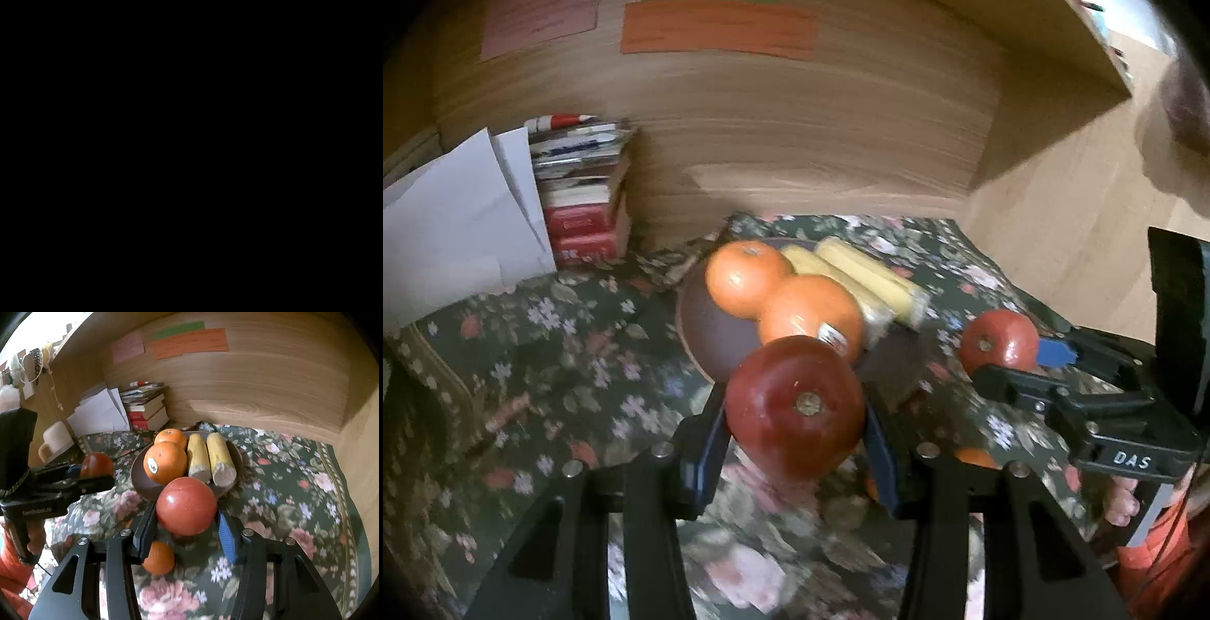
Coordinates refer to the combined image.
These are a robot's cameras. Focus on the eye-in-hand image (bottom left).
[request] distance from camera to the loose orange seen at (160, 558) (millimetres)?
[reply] 120 millimeters
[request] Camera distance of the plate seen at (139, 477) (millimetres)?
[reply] 242 millimeters
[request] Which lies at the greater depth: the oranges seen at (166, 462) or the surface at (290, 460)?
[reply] the surface at (290, 460)
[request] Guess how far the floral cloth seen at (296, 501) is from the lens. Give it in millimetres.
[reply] 171 millimeters
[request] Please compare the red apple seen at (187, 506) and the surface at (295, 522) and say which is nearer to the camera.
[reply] the red apple seen at (187, 506)
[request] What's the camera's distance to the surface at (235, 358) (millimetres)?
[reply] 245 millimeters
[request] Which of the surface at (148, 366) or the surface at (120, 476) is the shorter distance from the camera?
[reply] the surface at (120, 476)
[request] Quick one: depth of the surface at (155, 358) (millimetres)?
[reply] 318 millimeters
